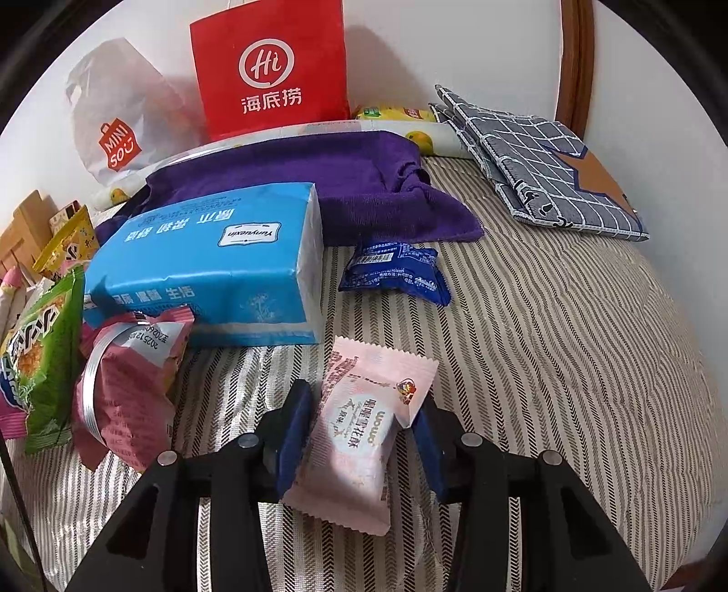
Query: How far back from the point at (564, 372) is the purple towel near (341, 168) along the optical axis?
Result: 161 mm
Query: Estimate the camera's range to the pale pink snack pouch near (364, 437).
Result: 94 mm
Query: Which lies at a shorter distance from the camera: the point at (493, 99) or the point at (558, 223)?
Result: the point at (558, 223)
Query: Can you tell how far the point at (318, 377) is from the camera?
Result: 132 mm
